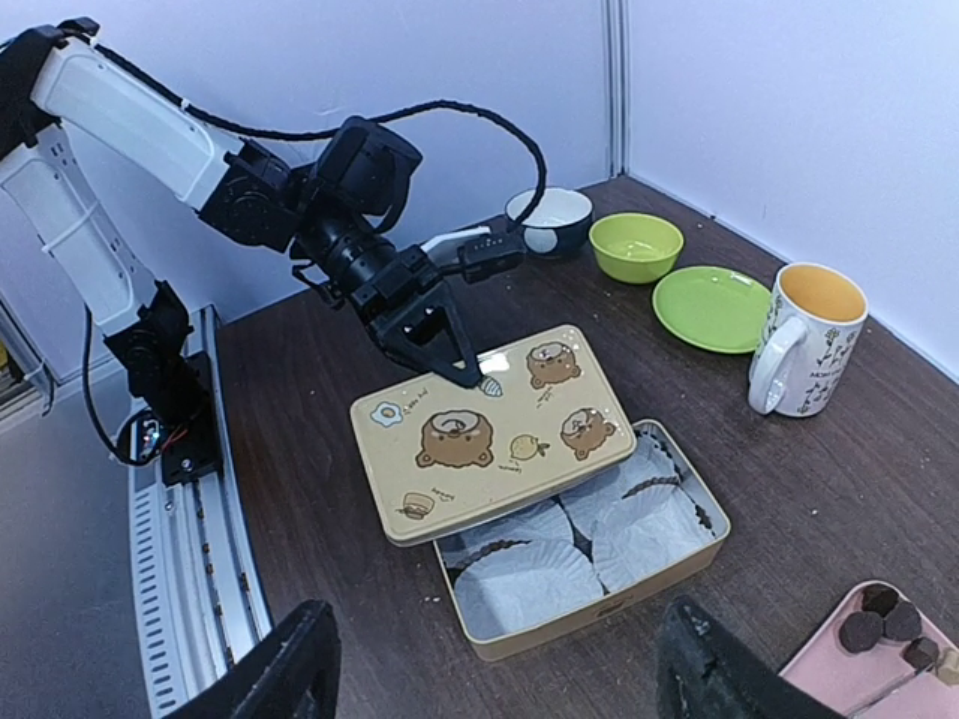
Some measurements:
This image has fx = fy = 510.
The chocolate near (860, 632) is the target; the vertical direction the tan bear-printed lid near (457, 457) needs to travel in the image is down.
To place the pink plastic tray near (841, 680) at the tan bear-printed lid near (457, 457), the robot would have to move it horizontally to the left in the image.
To avoid the chocolate near (860, 632), the gripper should sidestep left.
The tan bear-printed lid near (457, 457) is the target; the vertical direction the pink plastic tray near (841, 680) needs to travel in the image is up.
